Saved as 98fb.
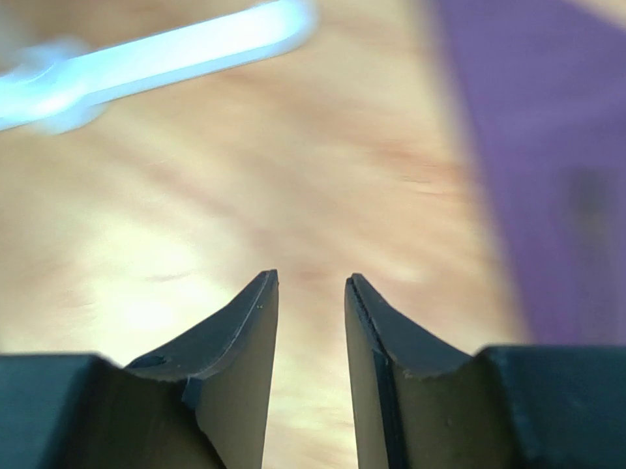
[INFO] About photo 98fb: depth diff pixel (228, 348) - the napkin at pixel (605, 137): -0.240 m
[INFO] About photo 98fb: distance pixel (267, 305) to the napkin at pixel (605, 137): 0.329 m
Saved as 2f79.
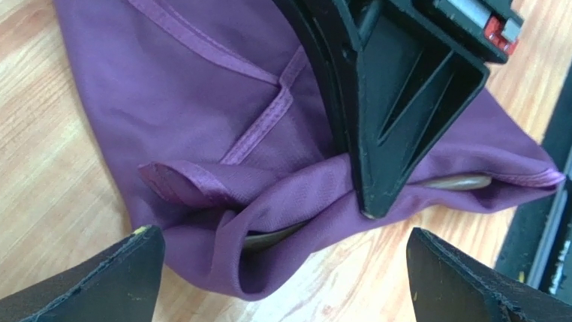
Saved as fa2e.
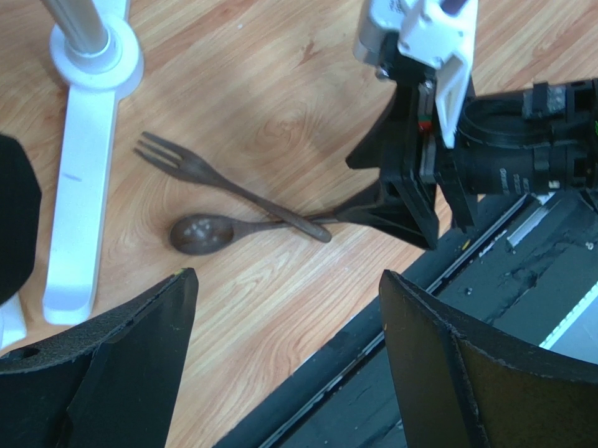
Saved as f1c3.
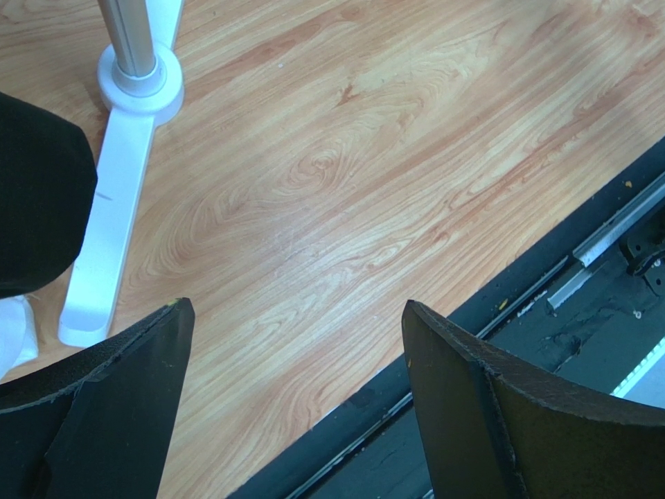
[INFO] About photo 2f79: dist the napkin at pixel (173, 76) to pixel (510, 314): 0.198 m
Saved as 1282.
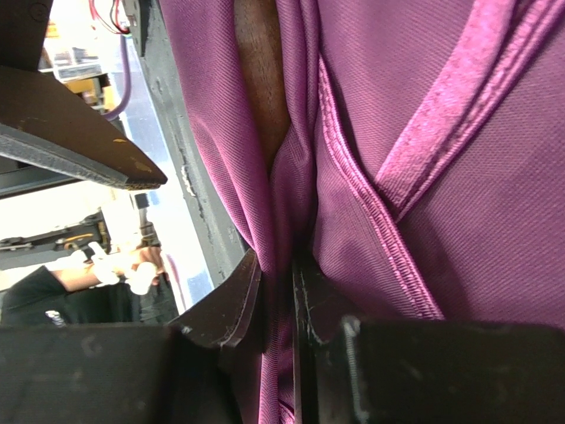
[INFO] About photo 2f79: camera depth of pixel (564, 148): 0.338 m
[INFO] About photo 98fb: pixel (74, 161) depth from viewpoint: 0.313 m
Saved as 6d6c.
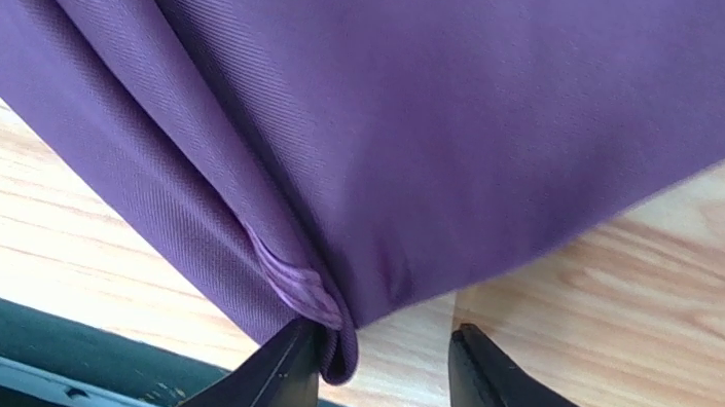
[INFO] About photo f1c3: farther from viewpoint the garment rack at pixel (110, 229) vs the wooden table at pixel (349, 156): The wooden table
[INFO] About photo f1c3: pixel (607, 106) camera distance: 0.476 m
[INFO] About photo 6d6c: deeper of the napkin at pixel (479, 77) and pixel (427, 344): Pixel (427, 344)
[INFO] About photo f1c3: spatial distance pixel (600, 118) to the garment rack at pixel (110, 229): 0.470 m
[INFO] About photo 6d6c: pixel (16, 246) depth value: 0.159 m
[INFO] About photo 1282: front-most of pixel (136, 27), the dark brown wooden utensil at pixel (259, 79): The dark brown wooden utensil at pixel (259, 79)
